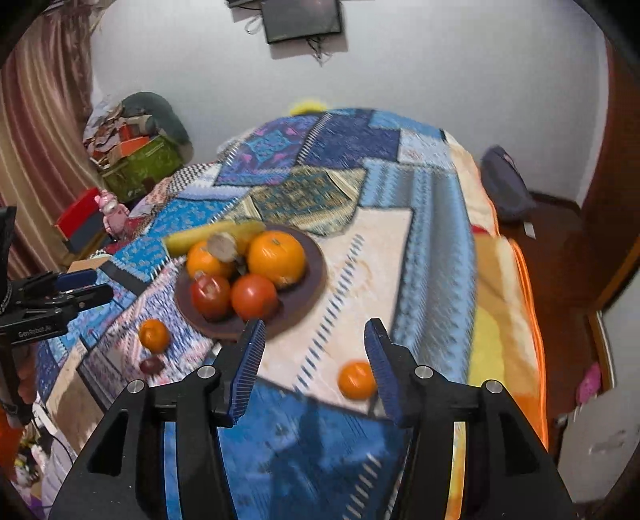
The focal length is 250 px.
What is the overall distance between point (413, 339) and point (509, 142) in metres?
1.614

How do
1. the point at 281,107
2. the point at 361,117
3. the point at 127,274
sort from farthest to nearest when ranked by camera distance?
the point at 281,107 > the point at 361,117 > the point at 127,274

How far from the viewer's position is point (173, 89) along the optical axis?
3.742 feet

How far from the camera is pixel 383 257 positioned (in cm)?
28.7

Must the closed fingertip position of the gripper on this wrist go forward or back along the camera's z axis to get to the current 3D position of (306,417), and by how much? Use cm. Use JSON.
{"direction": "forward", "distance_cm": 5.5}

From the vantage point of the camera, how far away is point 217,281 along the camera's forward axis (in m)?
0.247

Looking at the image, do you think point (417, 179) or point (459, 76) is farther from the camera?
point (459, 76)

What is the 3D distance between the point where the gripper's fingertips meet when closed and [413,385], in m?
0.068

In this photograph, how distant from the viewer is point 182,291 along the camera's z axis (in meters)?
0.279

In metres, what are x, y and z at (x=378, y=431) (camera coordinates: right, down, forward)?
(0.055, 0.138, 0.167)

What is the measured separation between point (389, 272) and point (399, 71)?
4.198 feet

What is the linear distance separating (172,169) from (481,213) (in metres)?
1.780

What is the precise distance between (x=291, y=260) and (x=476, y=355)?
0.217 metres

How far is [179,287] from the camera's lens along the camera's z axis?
28.3 centimetres

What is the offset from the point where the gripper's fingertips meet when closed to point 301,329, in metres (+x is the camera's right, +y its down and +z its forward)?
(-0.013, 0.030, 0.121)

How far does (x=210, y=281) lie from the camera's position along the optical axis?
0.244m

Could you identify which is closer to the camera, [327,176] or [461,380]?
[461,380]

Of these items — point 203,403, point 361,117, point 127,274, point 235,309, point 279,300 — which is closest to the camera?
point 203,403

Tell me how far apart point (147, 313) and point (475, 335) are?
1.274 ft

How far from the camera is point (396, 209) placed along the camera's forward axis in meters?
0.368

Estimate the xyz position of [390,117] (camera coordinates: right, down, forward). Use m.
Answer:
(0.209, -0.399, 0.557)

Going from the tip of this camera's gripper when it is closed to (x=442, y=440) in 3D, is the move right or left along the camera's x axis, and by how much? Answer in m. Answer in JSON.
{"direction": "right", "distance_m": 0.032}

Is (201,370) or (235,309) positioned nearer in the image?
(201,370)

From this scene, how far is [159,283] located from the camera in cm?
31.9

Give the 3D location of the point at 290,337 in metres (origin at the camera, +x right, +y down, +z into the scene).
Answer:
(-0.023, 0.074, 0.245)

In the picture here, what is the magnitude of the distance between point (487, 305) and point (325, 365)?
0.175 m

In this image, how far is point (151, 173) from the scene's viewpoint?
1.254 m
